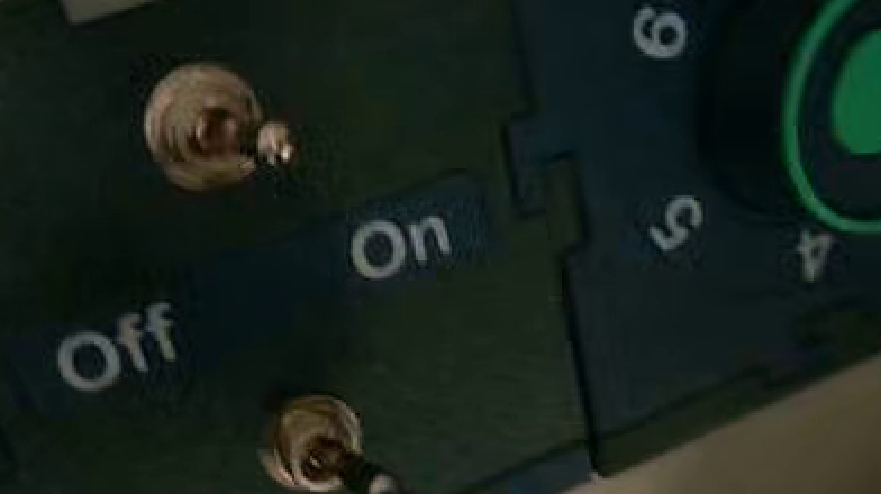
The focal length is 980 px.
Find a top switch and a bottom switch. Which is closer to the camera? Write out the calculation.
Top switch: pixel (203, 124), depth ≈ 13.7 cm
Bottom switch: pixel (320, 450), depth ≈ 15.9 cm
Compare the depths: 13.7 < 15.9
Answer: top switch
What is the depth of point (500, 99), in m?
0.151
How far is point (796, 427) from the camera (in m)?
0.315
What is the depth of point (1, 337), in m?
0.139
